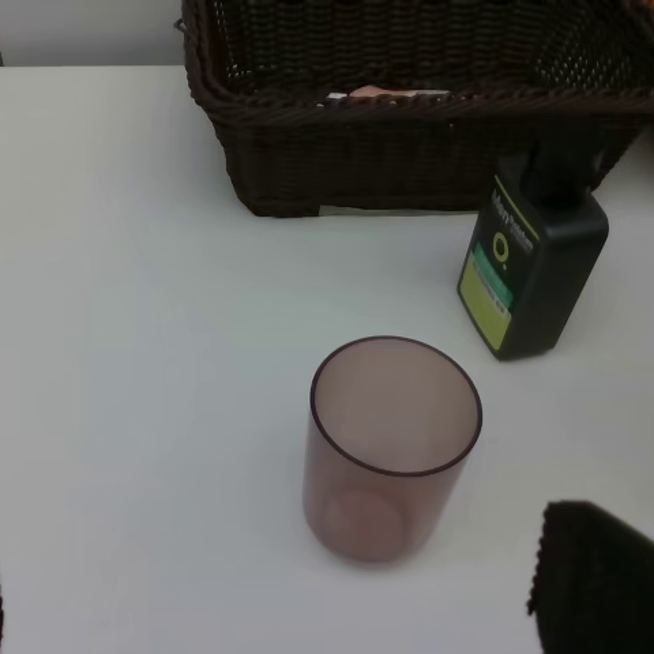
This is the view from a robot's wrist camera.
1. Suppose the gripper picks items starting from the bottom of the frame and working up. Which of the cup or the bottle near (541,232) does it pick second?
The bottle
2. Suppose a robot labels objects in order along a horizontal pass, and the cup gets an earlier label than the bottle near (541,232). Did it start at the left or right?
Left
3. Which direction, left or right as seen by the camera, moves the bottle near (541,232) horizontally farther from the cup?
Right
